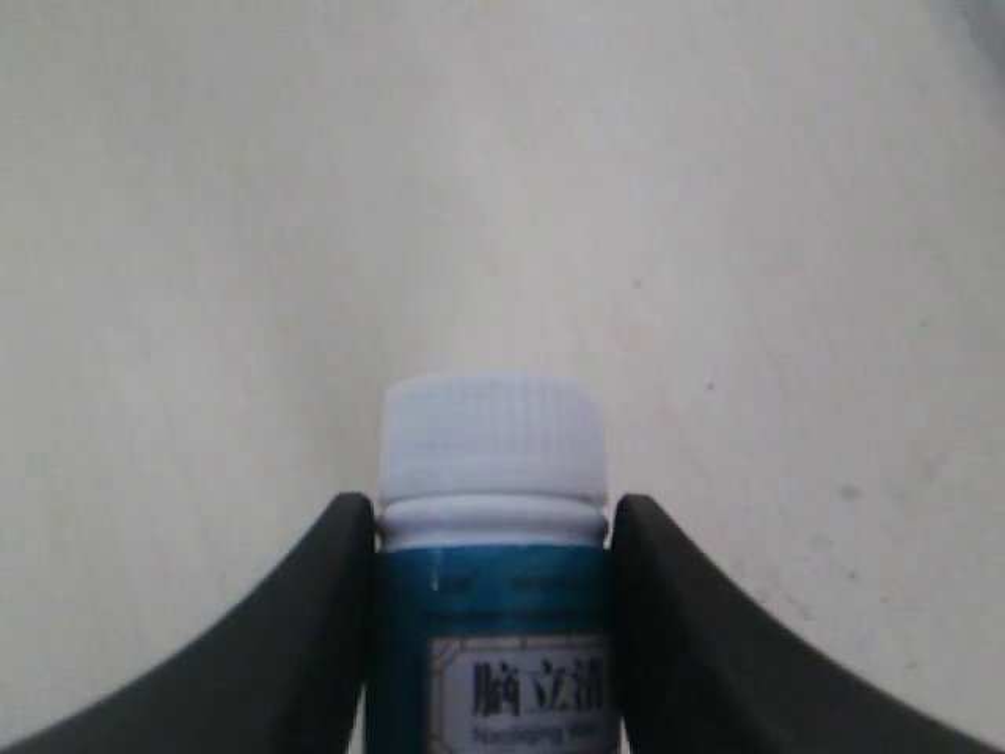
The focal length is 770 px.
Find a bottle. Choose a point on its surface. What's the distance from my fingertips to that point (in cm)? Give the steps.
Where the fingertips would meet: at (494, 549), depth ~ 12.0 cm
Bottle: at (493, 569), depth ~ 9.4 cm
Forward = object depth - fingertip depth = 9.4 - 12.0 = -2.6 cm
Right of the fingertips ~ 0.0 cm
Down from the fingertips ~ -0.5 cm
Total distance = sqrt(forward**2 + right**2 + down**2) = sqrt((-2.6)**2 + 0.0**2 + (-0.5)**2) = 2.6 cm
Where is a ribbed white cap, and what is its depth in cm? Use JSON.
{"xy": [465, 432], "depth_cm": 10.1}
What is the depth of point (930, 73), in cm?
21.8
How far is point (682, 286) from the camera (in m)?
0.19
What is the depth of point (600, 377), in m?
0.18
